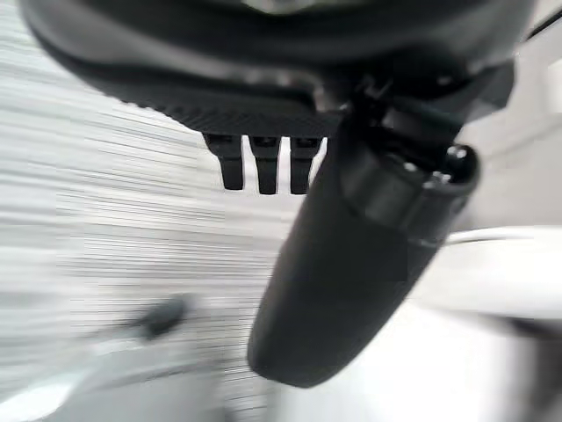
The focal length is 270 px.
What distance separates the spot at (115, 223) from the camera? 578 mm.
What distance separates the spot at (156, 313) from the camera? 557 mm.
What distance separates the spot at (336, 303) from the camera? 78 mm.
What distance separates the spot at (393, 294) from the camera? 74 mm.
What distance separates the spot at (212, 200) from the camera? 671 mm.
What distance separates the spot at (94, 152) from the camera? 587 mm.
